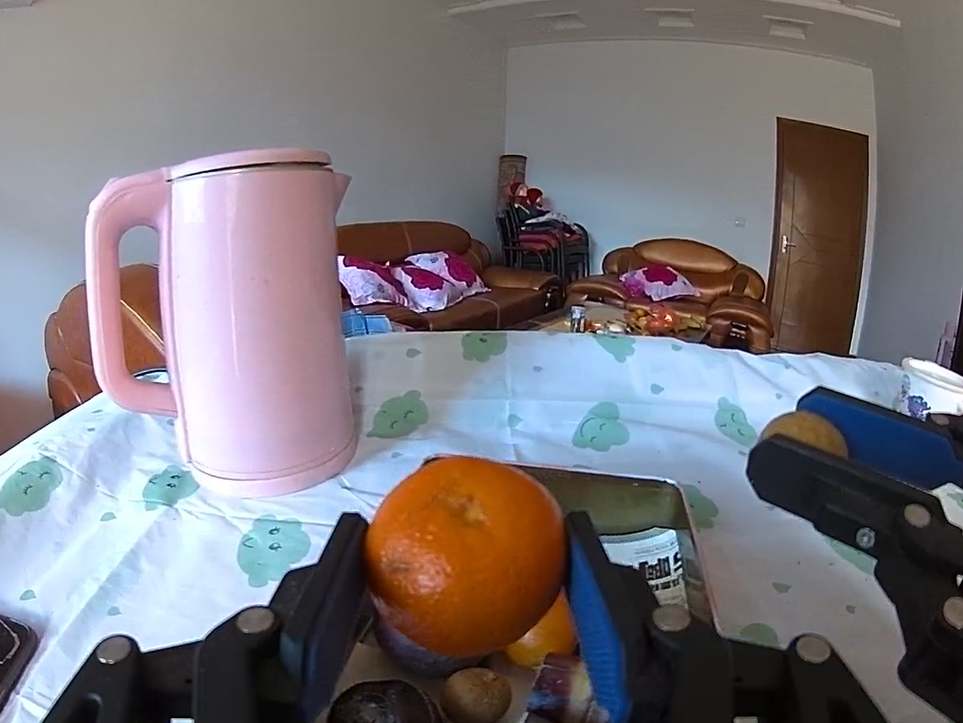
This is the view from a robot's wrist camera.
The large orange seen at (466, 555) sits 9cm from the camera.
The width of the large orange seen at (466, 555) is 4cm.
